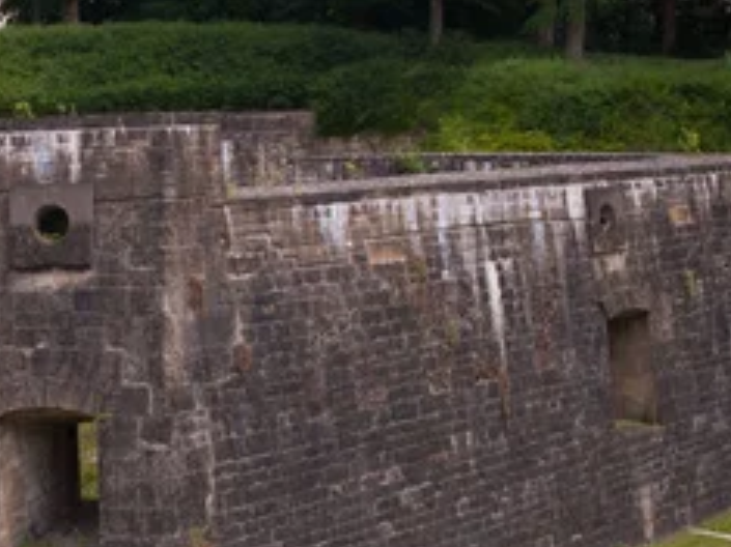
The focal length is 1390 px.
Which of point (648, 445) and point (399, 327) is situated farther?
point (648, 445)

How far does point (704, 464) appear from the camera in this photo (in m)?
18.8

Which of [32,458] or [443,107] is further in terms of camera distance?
[443,107]

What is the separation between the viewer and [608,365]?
57.3ft

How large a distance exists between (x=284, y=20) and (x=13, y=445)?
32.5 meters

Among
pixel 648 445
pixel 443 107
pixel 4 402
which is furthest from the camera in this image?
pixel 443 107

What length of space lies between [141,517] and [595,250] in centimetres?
746

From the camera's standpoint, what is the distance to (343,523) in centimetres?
1363

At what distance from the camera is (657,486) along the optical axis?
18.0 metres

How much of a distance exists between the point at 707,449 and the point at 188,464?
903cm

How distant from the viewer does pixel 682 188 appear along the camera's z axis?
62.3 feet

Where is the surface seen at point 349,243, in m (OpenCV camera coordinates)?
(-0.17, -0.29, 14.01)

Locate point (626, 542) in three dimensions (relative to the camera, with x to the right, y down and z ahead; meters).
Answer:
(3.06, 3.21, 17.37)

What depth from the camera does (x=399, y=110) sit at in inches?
1455

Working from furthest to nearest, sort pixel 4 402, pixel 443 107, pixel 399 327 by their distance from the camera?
pixel 443 107 → pixel 399 327 → pixel 4 402

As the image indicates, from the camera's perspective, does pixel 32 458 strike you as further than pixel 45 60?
No

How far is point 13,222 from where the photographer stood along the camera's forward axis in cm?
1209

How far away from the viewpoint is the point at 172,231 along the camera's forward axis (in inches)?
475

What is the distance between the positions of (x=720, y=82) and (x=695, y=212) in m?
15.4

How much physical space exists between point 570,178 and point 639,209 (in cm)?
132

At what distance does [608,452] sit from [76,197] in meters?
7.97

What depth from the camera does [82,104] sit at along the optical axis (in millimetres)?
38280

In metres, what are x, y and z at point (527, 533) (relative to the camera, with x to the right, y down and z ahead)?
(1.74, 2.85, 15.82)
